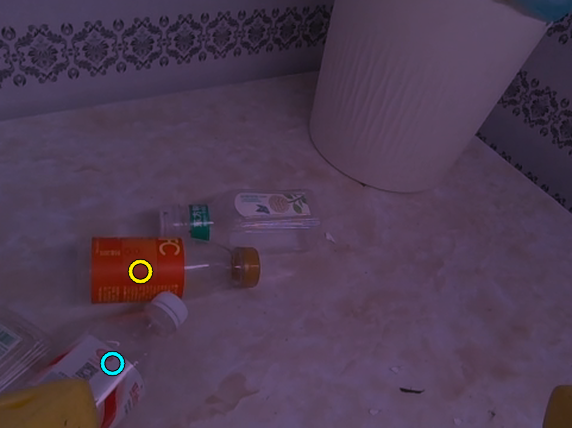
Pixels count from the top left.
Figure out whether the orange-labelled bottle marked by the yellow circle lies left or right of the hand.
Left.
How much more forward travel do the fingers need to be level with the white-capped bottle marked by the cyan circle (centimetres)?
Approximately 18.6cm.
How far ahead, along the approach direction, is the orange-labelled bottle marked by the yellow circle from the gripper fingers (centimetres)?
Approximately 27.0cm.
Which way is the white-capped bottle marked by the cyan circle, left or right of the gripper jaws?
Left.
